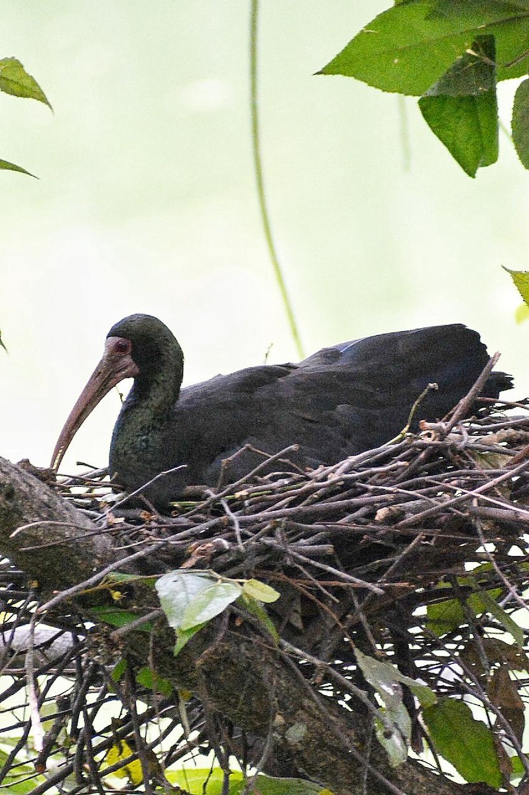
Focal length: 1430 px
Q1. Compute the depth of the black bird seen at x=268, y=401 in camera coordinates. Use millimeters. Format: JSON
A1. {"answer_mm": 1510}

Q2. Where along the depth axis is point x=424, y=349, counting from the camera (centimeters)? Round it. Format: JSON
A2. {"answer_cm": 155}

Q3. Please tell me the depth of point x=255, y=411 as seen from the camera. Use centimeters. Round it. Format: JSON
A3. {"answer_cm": 150}

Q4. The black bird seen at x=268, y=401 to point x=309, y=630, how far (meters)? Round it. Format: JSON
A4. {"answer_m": 0.32}

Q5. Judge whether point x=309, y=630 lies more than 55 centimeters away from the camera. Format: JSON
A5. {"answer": true}

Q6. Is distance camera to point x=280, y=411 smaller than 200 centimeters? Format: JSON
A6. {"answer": true}

